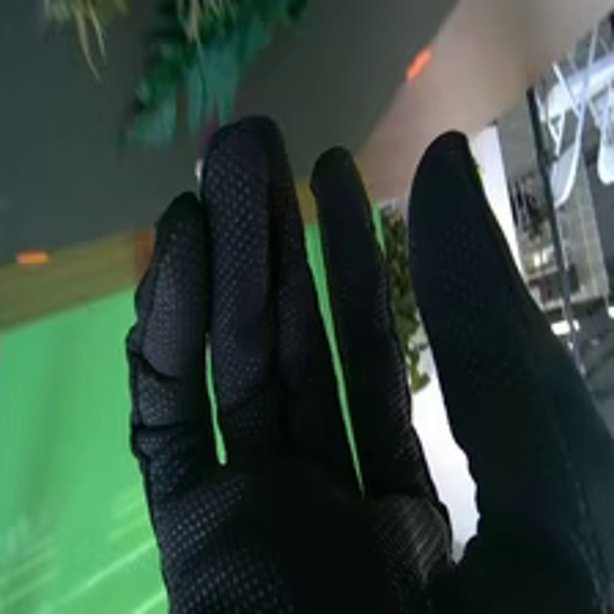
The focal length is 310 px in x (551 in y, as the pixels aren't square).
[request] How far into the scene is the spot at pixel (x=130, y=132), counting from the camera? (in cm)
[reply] about 19.1 cm
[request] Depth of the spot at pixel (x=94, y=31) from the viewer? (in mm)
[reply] about 138 mm
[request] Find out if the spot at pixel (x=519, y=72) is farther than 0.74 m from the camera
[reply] no
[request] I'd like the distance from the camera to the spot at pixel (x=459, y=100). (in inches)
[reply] about 13.3 in
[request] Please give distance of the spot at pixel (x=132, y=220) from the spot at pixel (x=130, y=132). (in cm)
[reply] about 9.2 cm
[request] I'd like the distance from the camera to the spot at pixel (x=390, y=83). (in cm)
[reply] about 26.2 cm
